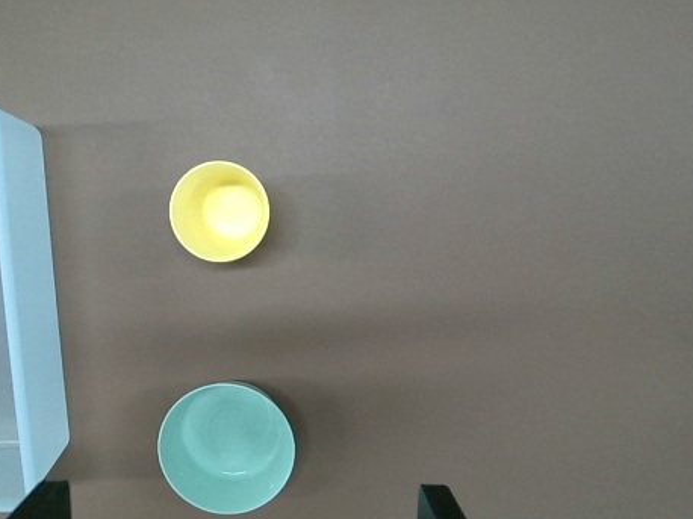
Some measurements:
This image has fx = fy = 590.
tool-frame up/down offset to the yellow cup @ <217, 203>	Up by 9 cm.
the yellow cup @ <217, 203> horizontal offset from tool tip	Left by 5 cm.
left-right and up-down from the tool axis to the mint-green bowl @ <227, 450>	Left by 4 cm / down by 14 cm.
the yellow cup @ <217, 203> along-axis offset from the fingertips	37 cm.
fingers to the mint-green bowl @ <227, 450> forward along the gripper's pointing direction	39 cm.
